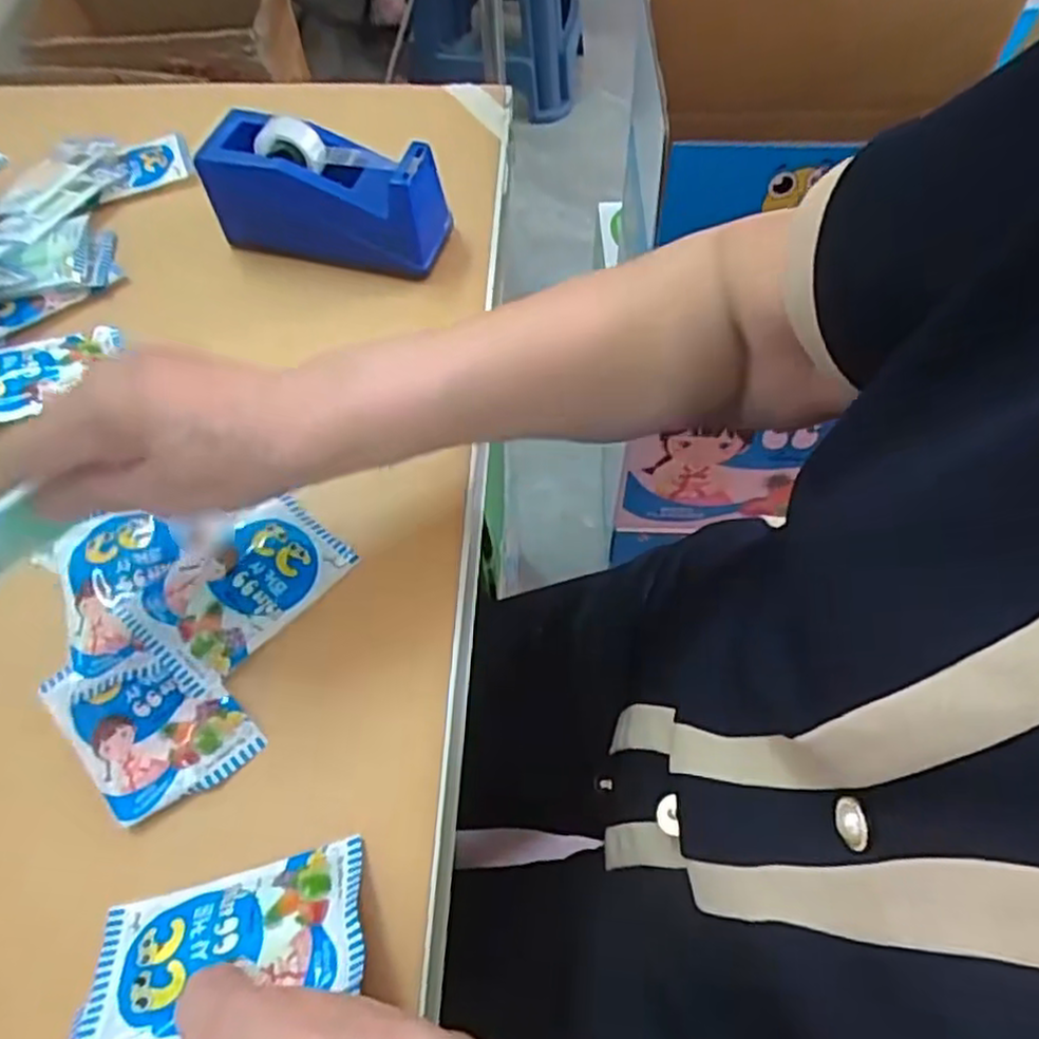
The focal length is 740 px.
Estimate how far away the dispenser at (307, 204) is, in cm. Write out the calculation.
Endpoints: (195, 169), (452, 217)
Physical size ≈ 17.3 cm
Apparent size = √((452 − 195)² + (217 − 169)²) = 261 px
Depth = focal length × physical size / apparent size = 740 × 17.3 / 261 = 49.0 cm
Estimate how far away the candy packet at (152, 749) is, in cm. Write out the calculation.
Endpoints: (63, 667), (155, 815)
Physical size ≈ 8.1 cm
Apparent size = √((155 − 63)² + (815 − 667)²) = 174 px
Depth = focal length × physical size / apparent size = 740 × 8.1 / 174 = 34.4 cm
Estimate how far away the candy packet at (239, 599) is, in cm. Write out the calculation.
Endpoints: (136, 634), (293, 499)
Physical size ≈ 10.5 cm
Apparent size = √((293 − 136)² + (634 − 499)²) = 207 px
Depth = focal length × physical size / apparent size = 740 × 10.5 / 207 = 37.5 cm
